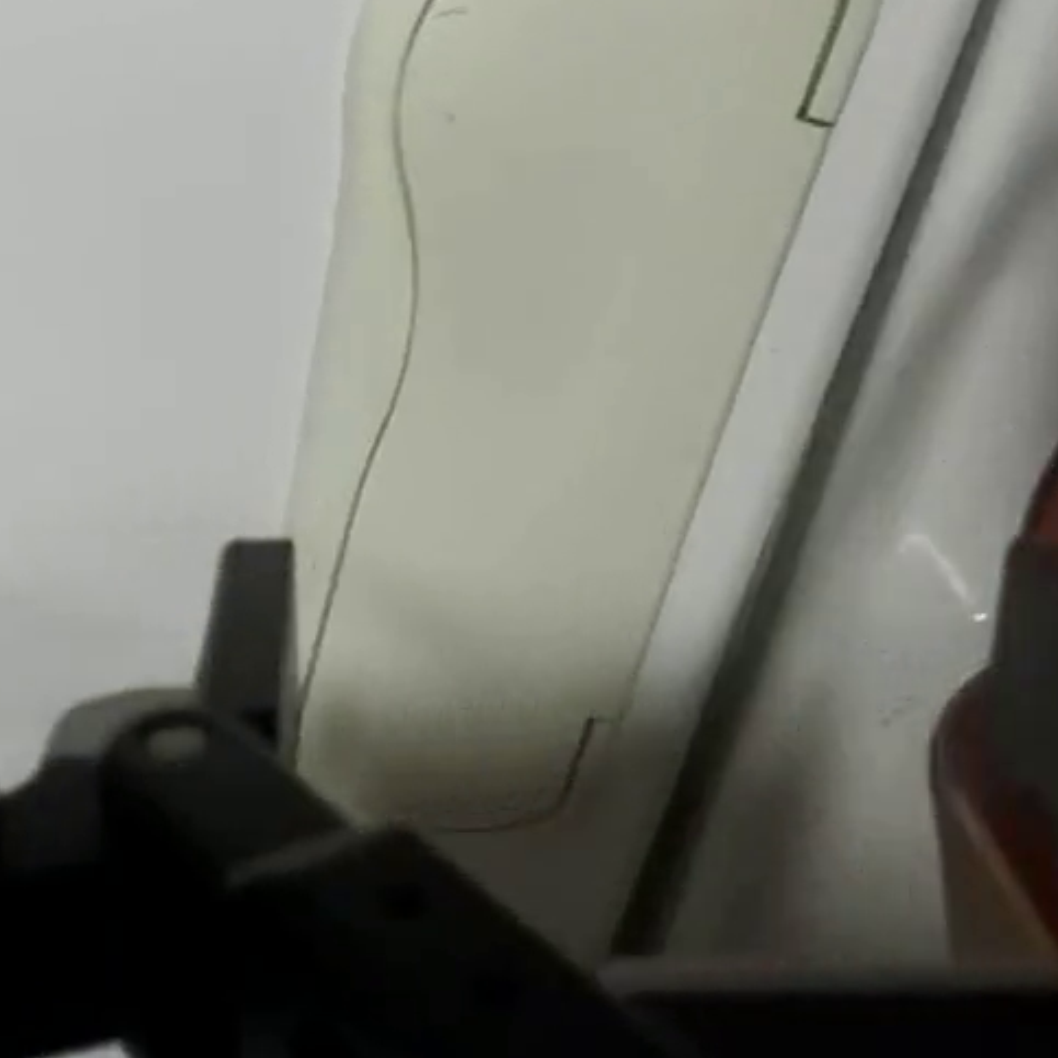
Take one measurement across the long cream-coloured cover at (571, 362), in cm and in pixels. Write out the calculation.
True size ≈ 12.7 cm
Edges: (322, 296), (735, 407)
Size in the image = √((735 − 322)² + (407 − 296)²) = 428 px
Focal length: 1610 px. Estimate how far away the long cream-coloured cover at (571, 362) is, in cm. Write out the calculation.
Depth = focal length × true size ÷ size in the image = 1610 × 12.7 ÷ 428 = 47.8 cm
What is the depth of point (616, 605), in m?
0.505
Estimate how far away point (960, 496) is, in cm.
50.3
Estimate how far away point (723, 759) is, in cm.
54.1
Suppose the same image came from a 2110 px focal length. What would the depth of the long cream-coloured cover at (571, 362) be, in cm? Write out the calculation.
Depth = focal length × true size ÷ size in the image = 2110 × 12.7 ÷ 428 = 62.6 cm
